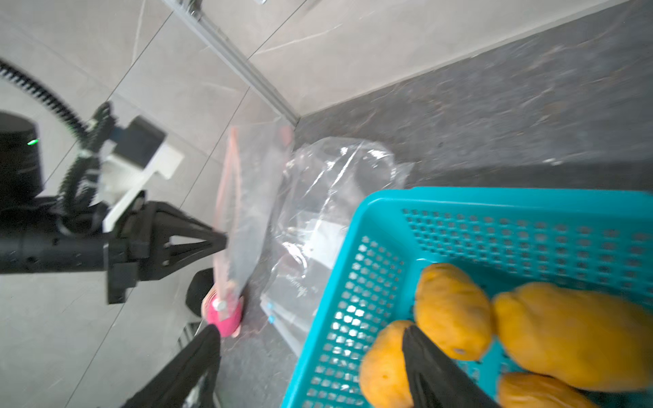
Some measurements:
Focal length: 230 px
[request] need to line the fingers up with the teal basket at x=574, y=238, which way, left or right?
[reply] right
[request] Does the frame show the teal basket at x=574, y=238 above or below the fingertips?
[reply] above
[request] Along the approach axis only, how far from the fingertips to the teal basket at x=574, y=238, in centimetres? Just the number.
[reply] 7.1
